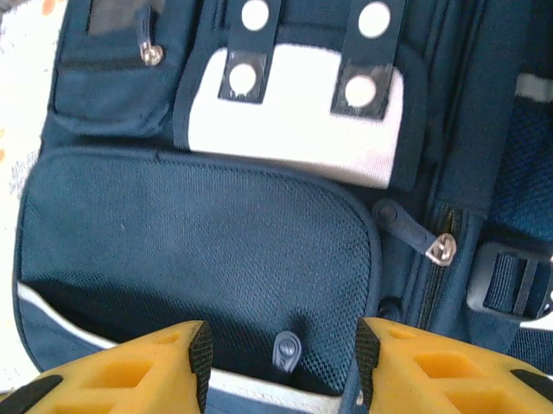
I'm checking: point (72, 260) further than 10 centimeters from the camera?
Yes.
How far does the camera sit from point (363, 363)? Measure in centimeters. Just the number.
8.7
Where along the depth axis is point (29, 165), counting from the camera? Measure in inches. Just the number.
19.1
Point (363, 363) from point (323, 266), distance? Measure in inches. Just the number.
2.6
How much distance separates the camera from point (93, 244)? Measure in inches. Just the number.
8.3
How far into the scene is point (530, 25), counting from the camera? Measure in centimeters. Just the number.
14.8
